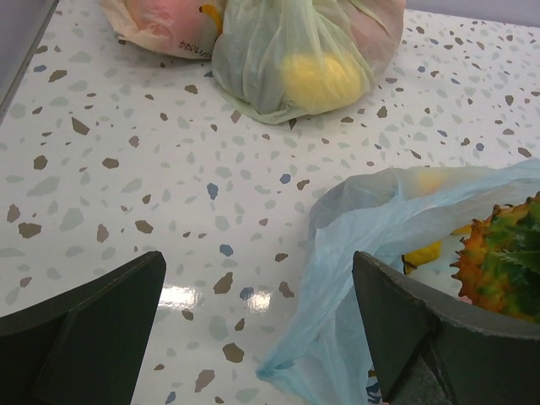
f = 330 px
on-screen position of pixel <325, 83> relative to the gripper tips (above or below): above
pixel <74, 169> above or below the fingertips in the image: above
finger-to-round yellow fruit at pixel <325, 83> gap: 28.1 centimeters
